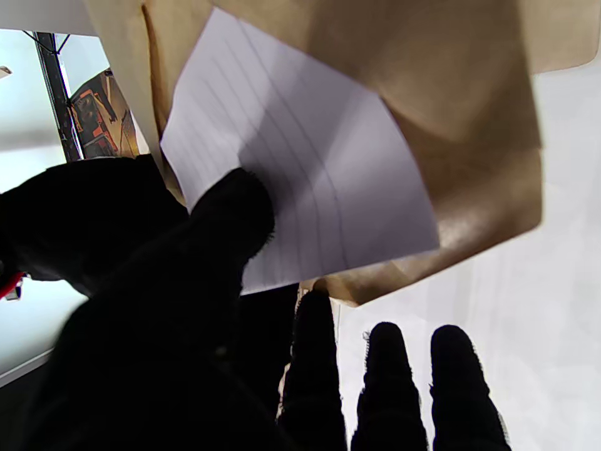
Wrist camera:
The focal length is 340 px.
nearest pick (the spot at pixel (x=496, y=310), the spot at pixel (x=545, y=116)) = The spot at pixel (x=545, y=116).
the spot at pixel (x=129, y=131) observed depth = 2323 millimeters.
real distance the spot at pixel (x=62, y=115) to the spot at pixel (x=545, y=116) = 3414 millimeters.
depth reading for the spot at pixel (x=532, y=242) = 391 millimeters.
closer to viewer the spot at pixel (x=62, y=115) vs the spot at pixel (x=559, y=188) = The spot at pixel (x=559, y=188).
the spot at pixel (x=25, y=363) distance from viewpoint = 2995 millimeters.
